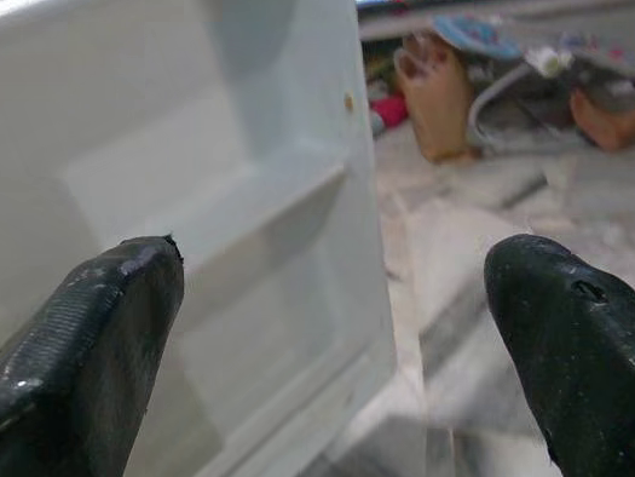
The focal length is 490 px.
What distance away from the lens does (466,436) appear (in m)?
0.877

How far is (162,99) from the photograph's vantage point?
1.323 feet

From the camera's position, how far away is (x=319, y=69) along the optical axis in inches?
18.43

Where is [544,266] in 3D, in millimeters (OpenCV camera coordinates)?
(38, 5, 83)

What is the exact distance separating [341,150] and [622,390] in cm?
46.8

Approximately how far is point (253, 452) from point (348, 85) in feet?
1.448

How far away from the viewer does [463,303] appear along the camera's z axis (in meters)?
1.104

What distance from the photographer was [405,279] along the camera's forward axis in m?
1.193

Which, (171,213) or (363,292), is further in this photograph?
(363,292)

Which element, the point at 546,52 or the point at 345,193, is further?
the point at 546,52

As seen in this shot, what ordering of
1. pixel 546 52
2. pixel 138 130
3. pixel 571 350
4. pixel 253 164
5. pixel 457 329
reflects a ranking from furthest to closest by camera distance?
pixel 546 52, pixel 457 329, pixel 253 164, pixel 138 130, pixel 571 350

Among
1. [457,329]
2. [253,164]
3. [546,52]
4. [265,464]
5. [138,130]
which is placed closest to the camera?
[138,130]

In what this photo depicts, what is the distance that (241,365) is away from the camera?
56.8 centimetres

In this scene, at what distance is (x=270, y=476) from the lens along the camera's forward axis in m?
0.608

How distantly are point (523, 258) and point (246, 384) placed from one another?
531mm

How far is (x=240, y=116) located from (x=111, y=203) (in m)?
0.146

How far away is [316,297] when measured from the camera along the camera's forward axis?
63.3 cm

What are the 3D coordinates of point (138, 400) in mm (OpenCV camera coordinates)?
(-29, 27, 80)

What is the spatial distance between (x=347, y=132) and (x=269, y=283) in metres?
0.192

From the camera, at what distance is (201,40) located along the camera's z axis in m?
0.407

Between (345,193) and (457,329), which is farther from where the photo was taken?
(457,329)

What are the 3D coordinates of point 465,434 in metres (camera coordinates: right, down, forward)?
(0.262, 0.347, 0.881)

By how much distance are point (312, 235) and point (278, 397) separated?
8.32 inches
